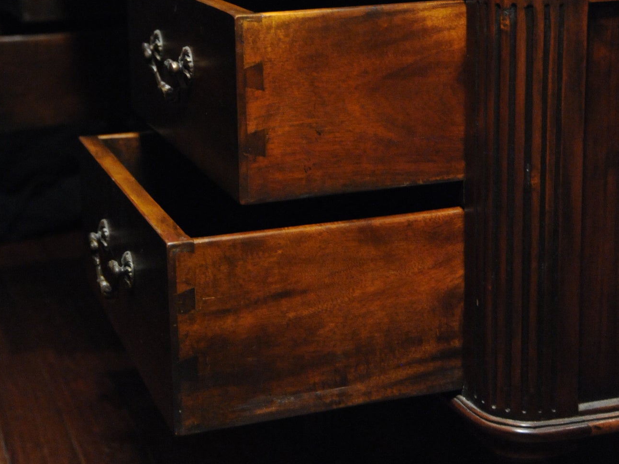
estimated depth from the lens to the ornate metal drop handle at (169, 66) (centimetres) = 159.9
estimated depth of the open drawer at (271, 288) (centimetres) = 143.5
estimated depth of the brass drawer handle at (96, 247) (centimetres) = 169.7
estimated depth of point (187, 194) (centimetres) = 186.5
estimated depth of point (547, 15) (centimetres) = 141.0
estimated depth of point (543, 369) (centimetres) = 147.3
